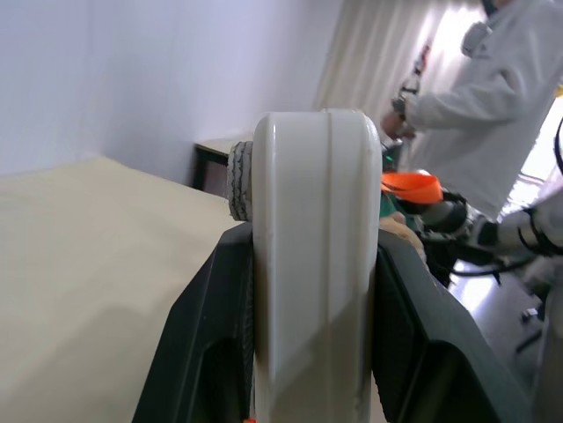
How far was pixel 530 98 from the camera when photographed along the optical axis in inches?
35.96

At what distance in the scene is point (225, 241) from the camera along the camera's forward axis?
0.261 feet

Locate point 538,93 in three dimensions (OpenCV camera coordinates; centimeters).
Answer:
(68.8, -32.0, 91.3)

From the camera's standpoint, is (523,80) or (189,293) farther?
(523,80)

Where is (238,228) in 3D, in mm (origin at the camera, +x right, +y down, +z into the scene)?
(-11, 4, 86)

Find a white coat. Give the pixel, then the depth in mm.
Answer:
(493,106), 924 mm

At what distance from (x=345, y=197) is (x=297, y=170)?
0.01 m

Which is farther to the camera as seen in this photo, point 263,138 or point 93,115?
point 93,115

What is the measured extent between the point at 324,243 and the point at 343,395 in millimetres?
33

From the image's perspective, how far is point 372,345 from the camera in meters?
0.07

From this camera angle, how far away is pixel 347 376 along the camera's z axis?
0.239 ft

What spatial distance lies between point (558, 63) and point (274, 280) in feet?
3.88

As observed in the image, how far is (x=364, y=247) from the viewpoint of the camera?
0.07 metres

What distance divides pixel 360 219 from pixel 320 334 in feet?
0.08

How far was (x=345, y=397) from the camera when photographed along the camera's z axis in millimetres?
74

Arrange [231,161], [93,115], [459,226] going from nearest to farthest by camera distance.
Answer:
[231,161], [459,226], [93,115]

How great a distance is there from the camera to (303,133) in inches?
2.93

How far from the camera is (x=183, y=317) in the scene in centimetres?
6.1
